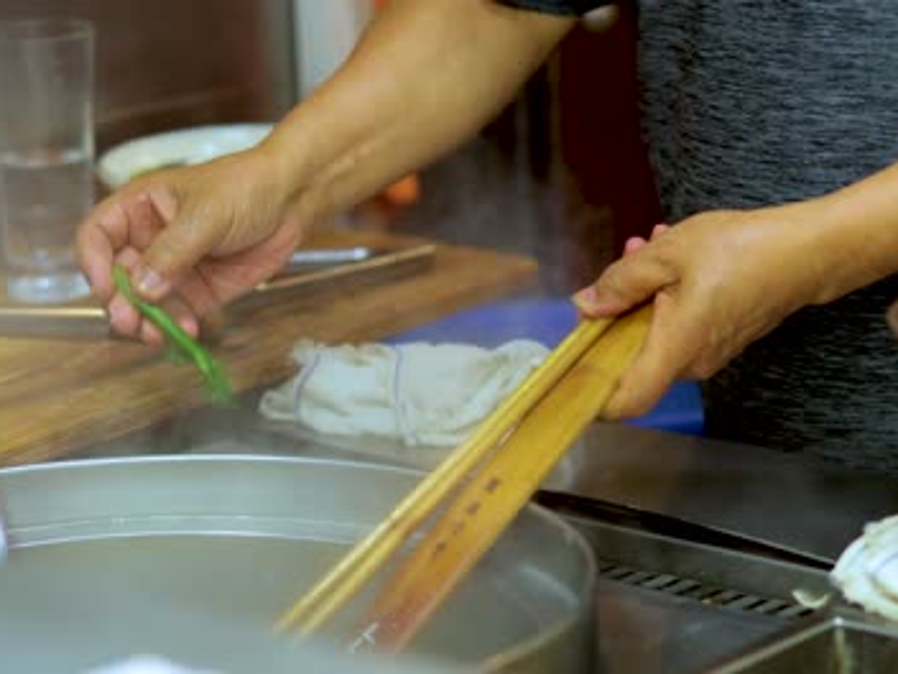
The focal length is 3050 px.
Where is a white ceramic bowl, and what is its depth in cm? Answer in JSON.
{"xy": [174, 149], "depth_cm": 179.9}
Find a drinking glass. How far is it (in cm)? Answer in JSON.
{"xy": [39, 146], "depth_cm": 176.3}
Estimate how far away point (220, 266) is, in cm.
147.0
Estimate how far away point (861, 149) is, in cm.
140.4
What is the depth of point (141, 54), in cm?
196.8
